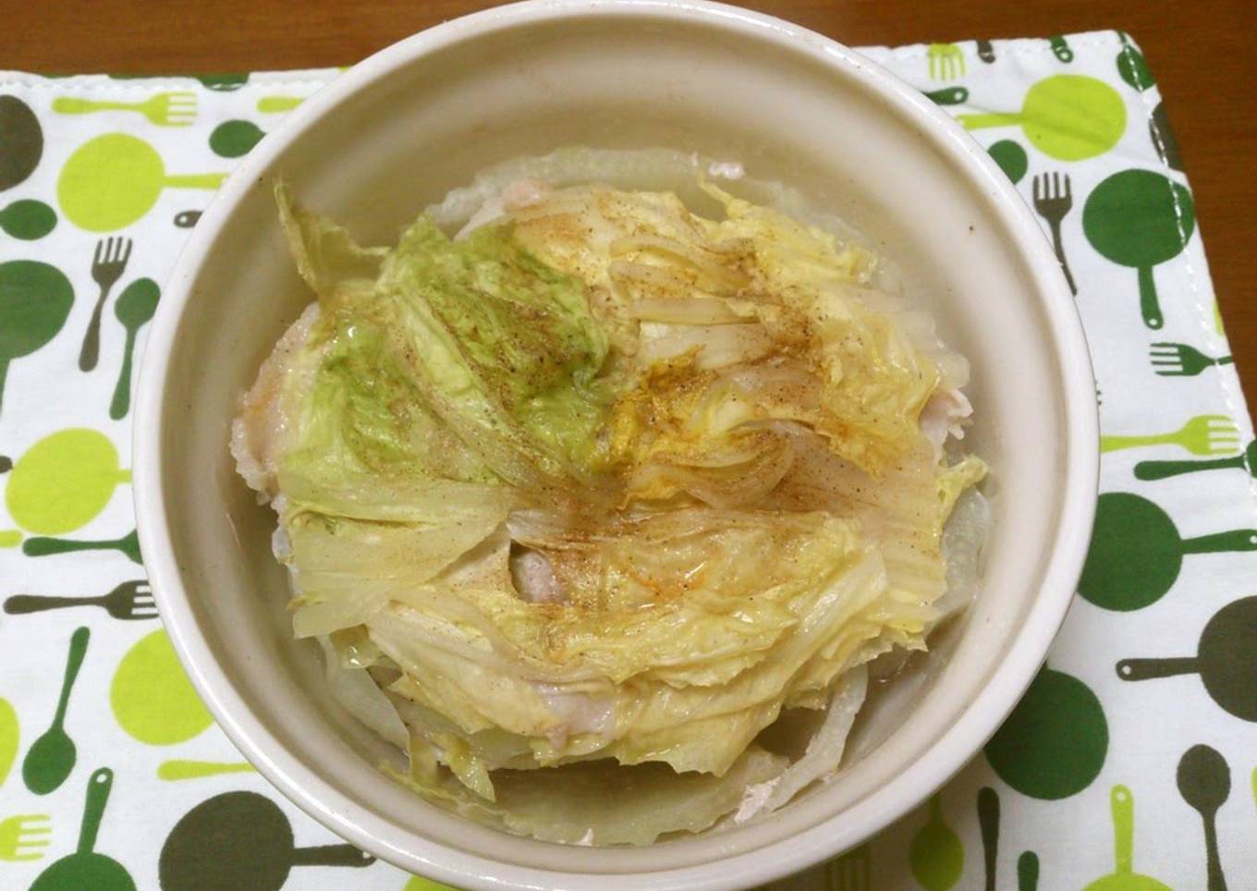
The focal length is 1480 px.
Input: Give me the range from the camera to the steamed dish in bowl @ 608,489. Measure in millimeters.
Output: The camera is 276 millimeters from the steamed dish in bowl @ 608,489.
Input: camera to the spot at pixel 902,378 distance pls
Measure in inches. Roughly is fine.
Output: About 11 inches.
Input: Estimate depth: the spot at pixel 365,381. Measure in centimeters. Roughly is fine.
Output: The camera is 28 centimeters from the spot at pixel 365,381.
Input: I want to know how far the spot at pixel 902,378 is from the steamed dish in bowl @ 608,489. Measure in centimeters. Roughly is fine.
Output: Looks like 6 centimeters.
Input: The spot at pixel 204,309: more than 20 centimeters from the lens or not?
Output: yes
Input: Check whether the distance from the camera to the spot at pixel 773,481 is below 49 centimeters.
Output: yes
